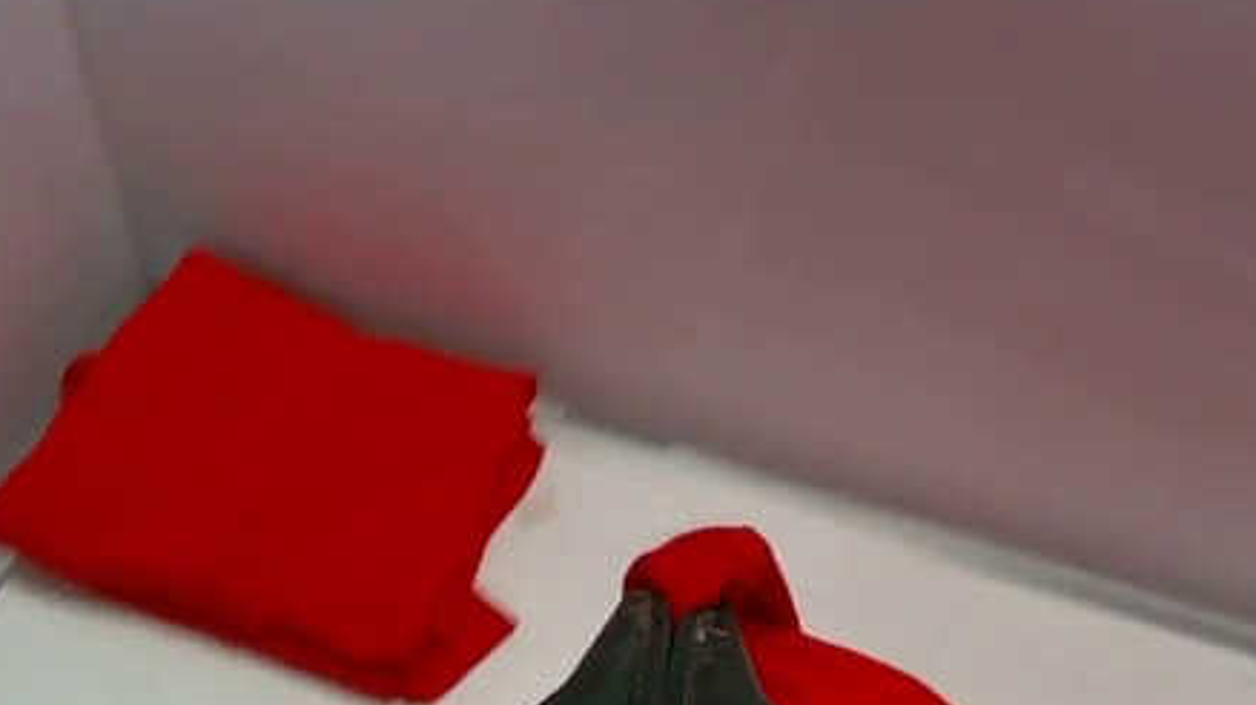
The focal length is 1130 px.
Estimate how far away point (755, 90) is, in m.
0.552
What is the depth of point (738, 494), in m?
0.779
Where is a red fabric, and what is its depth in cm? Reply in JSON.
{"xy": [279, 480], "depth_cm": 65.5}
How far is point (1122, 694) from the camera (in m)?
0.758
